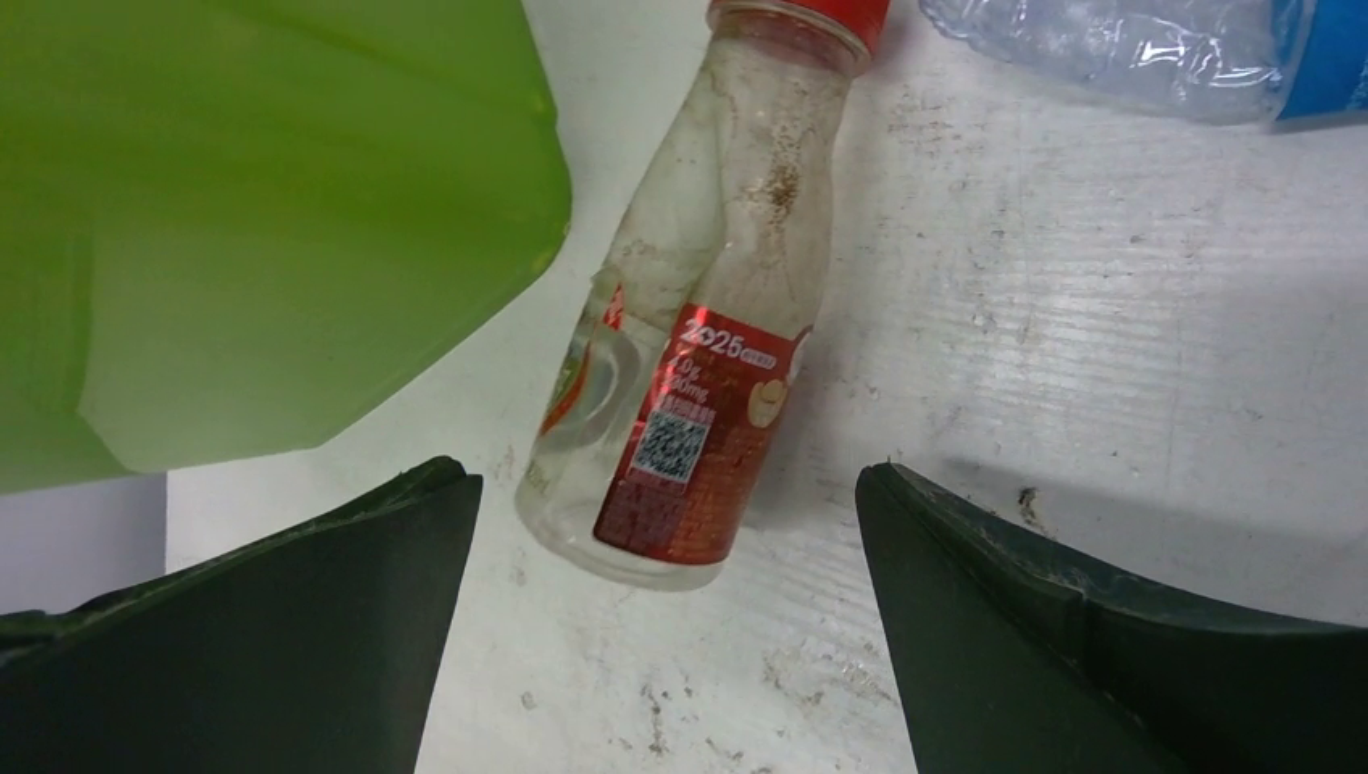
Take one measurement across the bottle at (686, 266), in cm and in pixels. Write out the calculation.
True size ~ 5.2 cm
Endpoints: (613, 240), (816, 314)
Size in the image = sqrt((816 - 613)**2 + (314 - 240)**2) = 216 px
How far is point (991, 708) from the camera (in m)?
0.09
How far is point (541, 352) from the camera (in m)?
0.25
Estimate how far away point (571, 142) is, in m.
0.24
